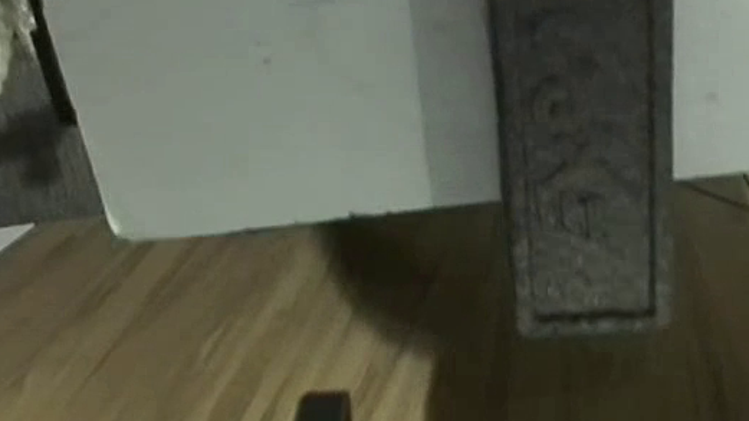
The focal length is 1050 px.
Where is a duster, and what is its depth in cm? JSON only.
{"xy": [597, 107], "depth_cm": 30.4}
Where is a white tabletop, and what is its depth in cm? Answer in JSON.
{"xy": [224, 89], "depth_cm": 33.7}
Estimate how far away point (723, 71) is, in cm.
31.5
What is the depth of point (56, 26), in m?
0.335
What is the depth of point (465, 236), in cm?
115.4
